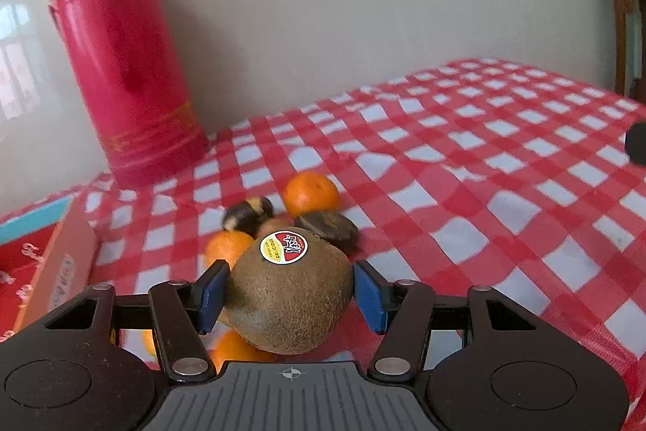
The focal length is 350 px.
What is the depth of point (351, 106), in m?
0.481
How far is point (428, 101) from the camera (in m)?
0.435
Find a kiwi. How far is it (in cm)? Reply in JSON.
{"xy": [287, 296], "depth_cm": 11.9}
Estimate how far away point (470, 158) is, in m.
0.291
